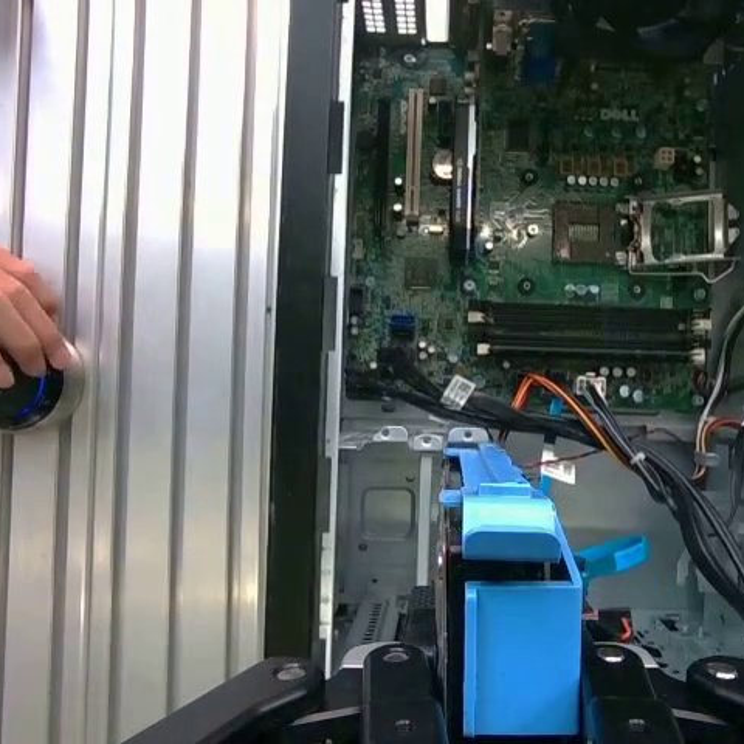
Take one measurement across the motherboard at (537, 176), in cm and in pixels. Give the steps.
Actual size ≈ 22.6 cm
Opposite edges: (510, 394), (553, 54)
Size in the image = √((553 − 510)² + (394 − 54)²) = 343 px
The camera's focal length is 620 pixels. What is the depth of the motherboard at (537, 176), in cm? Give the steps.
Depth = focal length × actual size ÷ size in the image = 620 × 22.6 ÷ 343 = 40.9 cm
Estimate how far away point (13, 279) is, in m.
0.382
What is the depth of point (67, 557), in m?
0.420
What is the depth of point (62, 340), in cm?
41.0
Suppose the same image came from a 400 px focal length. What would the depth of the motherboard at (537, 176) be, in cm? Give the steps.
Depth = focal length × actual size ÷ size in the image = 400 × 22.6 ÷ 343 = 26.4 cm
